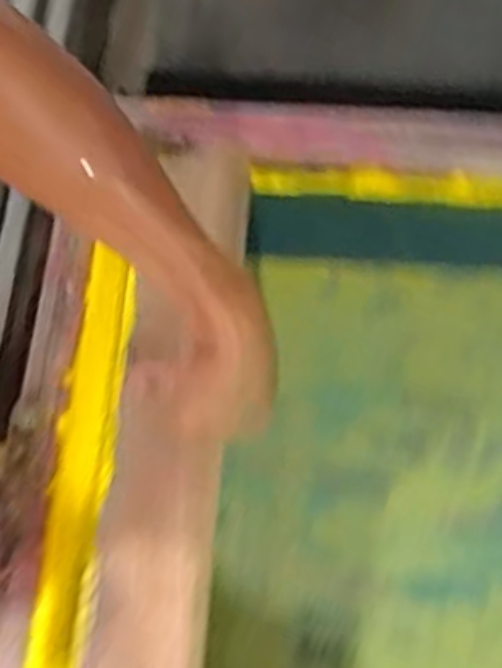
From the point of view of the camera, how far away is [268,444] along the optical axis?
0.646 m

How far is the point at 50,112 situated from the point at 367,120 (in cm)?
31.0

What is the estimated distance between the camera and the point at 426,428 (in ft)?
2.116

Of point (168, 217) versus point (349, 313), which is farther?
point (349, 313)

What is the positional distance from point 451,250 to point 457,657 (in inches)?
11.36

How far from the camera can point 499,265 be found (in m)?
0.688

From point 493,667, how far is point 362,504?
0.426 feet

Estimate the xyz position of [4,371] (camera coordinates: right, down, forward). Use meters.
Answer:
(-0.176, 0.026, 0.657)

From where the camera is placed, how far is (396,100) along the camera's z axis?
72.3 cm

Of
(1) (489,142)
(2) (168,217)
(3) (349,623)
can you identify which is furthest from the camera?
(1) (489,142)

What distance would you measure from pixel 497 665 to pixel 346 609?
10.2 centimetres

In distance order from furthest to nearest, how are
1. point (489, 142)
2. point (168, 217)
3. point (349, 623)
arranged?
1. point (489, 142)
2. point (349, 623)
3. point (168, 217)

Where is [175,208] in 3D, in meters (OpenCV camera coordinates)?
(-0.043, -0.071, 0.515)

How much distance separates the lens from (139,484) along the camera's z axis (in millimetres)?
606

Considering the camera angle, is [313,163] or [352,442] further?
[313,163]

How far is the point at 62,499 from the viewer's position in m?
0.622

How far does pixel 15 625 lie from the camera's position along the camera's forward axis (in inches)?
23.64

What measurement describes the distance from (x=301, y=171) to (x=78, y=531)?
314mm

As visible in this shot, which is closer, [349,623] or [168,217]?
[168,217]

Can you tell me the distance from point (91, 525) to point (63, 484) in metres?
0.034

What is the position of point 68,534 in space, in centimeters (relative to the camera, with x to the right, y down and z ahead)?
(-12.0, 13.2, 61.4)

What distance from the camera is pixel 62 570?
60.7 centimetres

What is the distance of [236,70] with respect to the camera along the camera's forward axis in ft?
2.545
